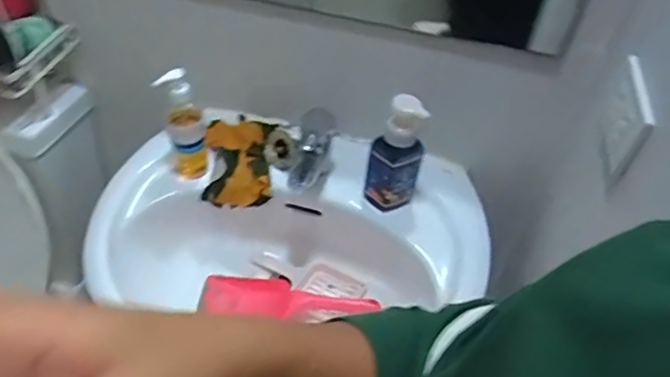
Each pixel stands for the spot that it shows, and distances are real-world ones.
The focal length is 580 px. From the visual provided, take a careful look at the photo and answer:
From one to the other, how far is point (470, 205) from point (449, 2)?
1.042 m

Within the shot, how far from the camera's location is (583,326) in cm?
19.0

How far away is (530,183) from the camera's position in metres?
0.861

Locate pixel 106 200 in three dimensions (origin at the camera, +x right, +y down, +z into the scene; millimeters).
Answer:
(-321, 17, 811)

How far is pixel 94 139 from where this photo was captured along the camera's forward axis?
108.4cm

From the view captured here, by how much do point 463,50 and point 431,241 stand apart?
10.73 inches

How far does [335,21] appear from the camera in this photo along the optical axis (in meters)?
0.865

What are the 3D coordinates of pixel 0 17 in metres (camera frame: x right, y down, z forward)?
(-0.456, -0.233, 0.783)

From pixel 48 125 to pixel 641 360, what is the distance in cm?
95.4

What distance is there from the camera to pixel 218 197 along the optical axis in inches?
34.87

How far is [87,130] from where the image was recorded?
3.448 ft

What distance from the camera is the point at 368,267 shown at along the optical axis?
0.889 meters

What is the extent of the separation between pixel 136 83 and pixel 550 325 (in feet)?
3.319

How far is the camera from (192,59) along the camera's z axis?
1064 mm

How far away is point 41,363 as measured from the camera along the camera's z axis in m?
0.170

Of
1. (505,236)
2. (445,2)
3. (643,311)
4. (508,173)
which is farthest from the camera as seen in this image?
(445,2)

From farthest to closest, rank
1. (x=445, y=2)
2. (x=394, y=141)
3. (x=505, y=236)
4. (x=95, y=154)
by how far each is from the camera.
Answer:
1. (x=445, y=2)
2. (x=95, y=154)
3. (x=505, y=236)
4. (x=394, y=141)

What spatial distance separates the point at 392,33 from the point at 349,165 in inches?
8.10

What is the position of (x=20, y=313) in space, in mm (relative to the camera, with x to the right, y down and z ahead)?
(-94, 37, 172)

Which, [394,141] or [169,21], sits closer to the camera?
[394,141]

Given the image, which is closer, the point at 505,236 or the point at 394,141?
the point at 394,141

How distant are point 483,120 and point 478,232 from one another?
168 millimetres
